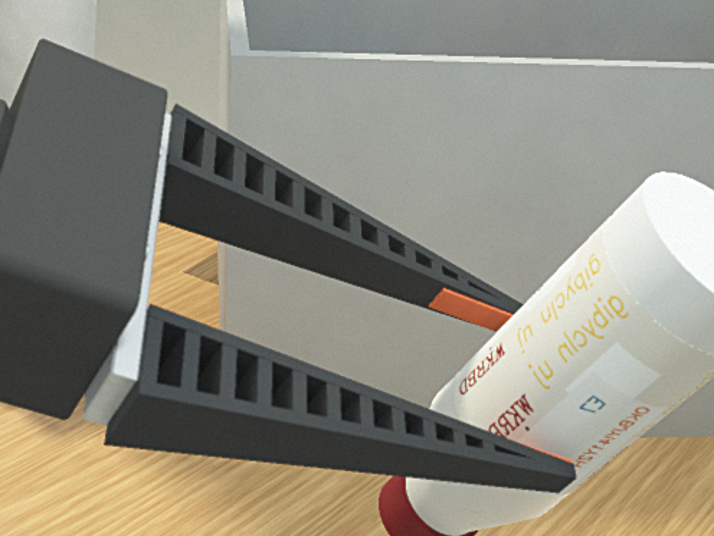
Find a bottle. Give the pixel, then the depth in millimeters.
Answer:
(602,353), 268 millimeters

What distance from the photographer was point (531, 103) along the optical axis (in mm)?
533

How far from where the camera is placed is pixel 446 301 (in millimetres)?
312

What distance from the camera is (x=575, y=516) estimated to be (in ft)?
1.88

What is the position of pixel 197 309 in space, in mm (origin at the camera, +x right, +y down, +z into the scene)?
(-107, 27, 732)

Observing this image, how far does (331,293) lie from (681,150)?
191 mm

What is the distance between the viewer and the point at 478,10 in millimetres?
767

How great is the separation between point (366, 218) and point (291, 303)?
266 millimetres

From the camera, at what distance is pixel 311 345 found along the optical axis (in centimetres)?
58.1

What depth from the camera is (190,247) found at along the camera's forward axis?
812 millimetres

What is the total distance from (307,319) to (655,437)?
0.725 feet

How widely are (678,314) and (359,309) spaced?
0.33 m

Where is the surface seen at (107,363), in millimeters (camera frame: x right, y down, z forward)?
(-52, 20, 229)

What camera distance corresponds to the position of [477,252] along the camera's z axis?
56.8cm

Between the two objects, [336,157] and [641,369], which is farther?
[336,157]

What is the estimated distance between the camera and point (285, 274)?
56.0cm
